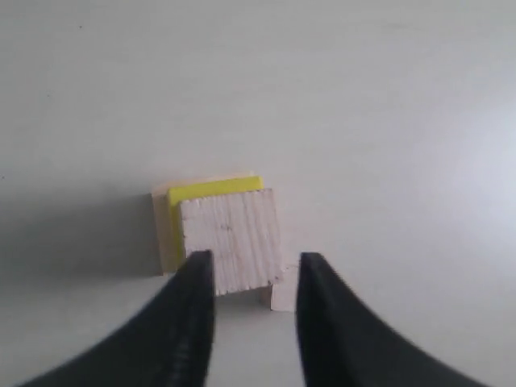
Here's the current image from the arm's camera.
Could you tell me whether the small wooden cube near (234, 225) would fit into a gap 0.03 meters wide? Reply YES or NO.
NO
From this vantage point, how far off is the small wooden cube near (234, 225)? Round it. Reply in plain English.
From the viewpoint of this photo, the small wooden cube near (234, 225) is 20 centimeters away.
